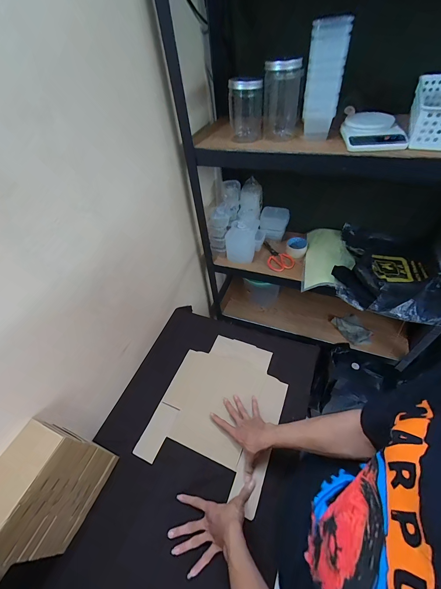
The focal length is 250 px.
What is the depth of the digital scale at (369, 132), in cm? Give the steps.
Edge pixels: (340, 127), (408, 141)
Real span ≈ 16.9 cm
Span in pixels = √((408 - 340)² + (141 - 127)²) = 69 px
Distance = focal length · real span / span in pixels = 250 · 16.9 / 69 = 61.2 cm
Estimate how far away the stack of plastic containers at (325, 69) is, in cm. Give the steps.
Edge pixels: (334, 16), (313, 139)
Real span ≈ 29.9 cm
Span in pixels = √((334 - 313)² + (139 - 16)²) = 125 px
Distance = focal length · real span / span in pixels = 250 · 29.9 / 125 = 59.8 cm
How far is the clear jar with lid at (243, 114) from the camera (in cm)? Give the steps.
Edge pixels: (245, 78), (245, 142)
Real span ≈ 17.8 cm
Span in pixels = 142 - 78 = 64 px
Distance = focal length · real span / span in pixels = 250 · 17.8 / 64 = 69.5 cm
